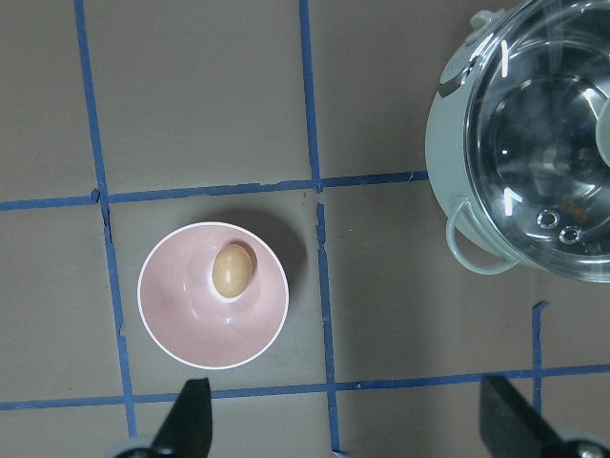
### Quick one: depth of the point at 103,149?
483 millimeters or so.

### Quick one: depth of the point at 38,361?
514 millimeters or so.

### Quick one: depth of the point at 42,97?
477 millimeters or so.

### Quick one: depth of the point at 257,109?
476 millimeters or so.

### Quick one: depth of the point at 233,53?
469 millimeters or so.

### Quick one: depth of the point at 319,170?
484 millimeters or so.

